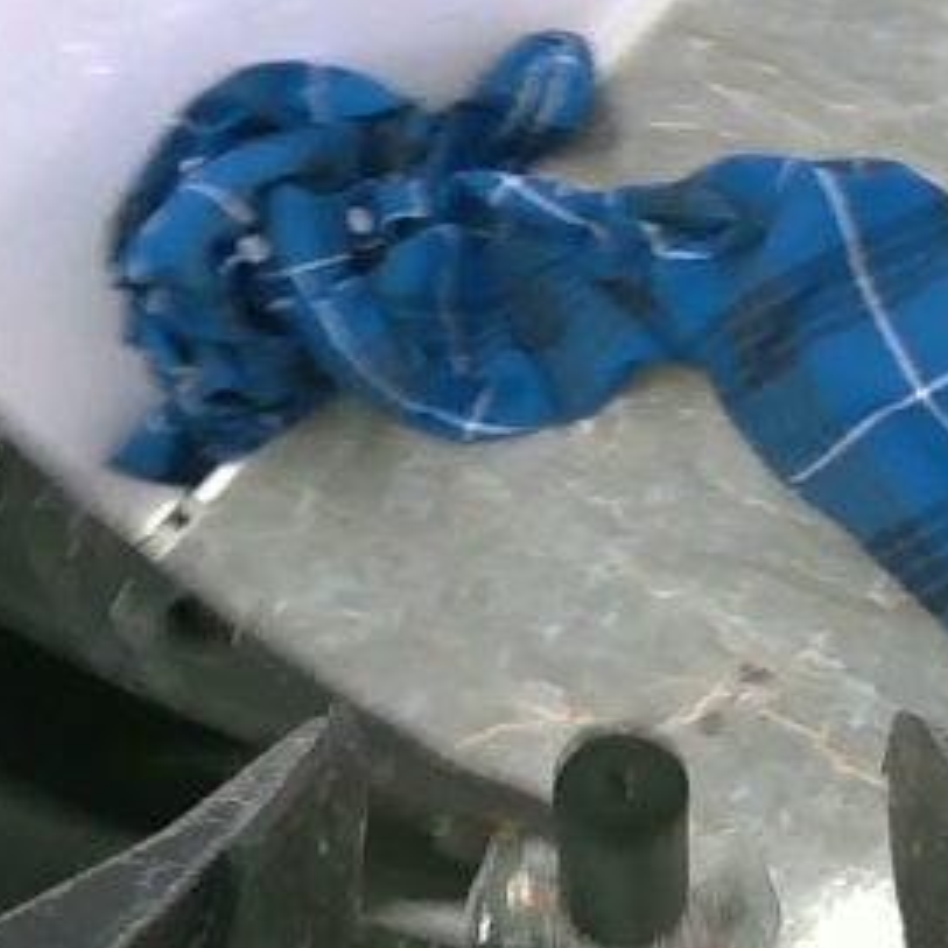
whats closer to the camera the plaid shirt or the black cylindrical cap black cylindrical cap
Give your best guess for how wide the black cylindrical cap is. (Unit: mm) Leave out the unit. 14
